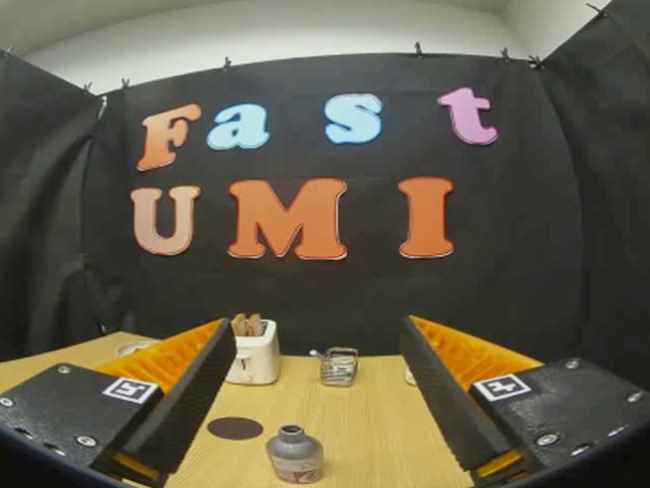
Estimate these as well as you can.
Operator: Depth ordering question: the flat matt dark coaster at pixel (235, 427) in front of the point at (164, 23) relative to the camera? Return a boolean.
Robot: True
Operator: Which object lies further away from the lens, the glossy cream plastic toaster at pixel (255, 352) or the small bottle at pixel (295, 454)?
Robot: The glossy cream plastic toaster.
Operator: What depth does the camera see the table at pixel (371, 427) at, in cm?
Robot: 57.4 cm.
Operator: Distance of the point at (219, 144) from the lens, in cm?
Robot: 108.3 cm.
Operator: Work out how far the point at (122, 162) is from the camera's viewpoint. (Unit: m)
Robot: 1.114 m.
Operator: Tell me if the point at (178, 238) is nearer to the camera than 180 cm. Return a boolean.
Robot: True
